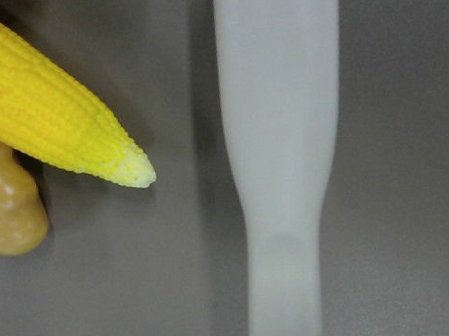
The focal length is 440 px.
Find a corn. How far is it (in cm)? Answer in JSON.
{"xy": [2, 86], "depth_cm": 20.1}
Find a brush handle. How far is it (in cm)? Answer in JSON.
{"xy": [275, 0], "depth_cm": 11.8}
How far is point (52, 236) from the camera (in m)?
0.253
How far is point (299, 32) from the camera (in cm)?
11.9
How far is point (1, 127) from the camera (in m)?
0.207
